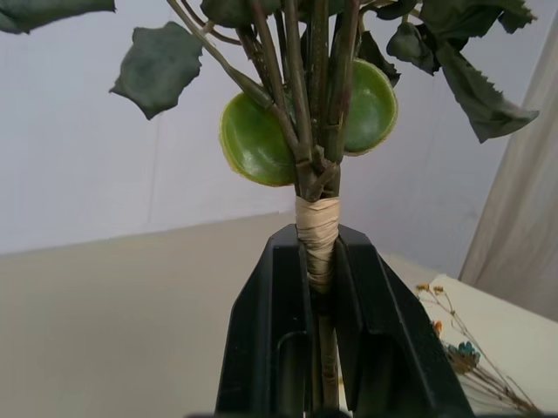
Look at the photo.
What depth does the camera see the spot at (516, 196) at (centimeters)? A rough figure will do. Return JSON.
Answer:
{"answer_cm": 118}
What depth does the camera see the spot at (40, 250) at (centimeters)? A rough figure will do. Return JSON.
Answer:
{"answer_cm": 46}
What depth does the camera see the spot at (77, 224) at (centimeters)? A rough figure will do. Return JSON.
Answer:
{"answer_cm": 48}
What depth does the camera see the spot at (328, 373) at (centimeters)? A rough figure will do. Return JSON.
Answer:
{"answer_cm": 9}
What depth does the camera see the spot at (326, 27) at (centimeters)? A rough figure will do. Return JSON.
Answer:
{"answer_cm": 8}
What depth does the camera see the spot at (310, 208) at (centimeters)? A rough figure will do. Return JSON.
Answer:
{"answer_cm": 8}
